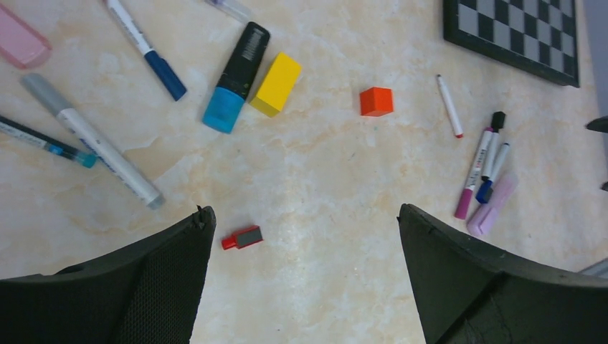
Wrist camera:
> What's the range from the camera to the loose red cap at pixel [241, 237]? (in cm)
about 26.0 centimeters
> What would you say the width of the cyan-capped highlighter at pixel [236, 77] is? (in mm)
about 27 millimeters
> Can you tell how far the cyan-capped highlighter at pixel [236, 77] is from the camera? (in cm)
about 26.5 centimeters
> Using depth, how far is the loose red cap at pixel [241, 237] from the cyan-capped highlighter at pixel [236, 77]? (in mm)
about 137 millimeters
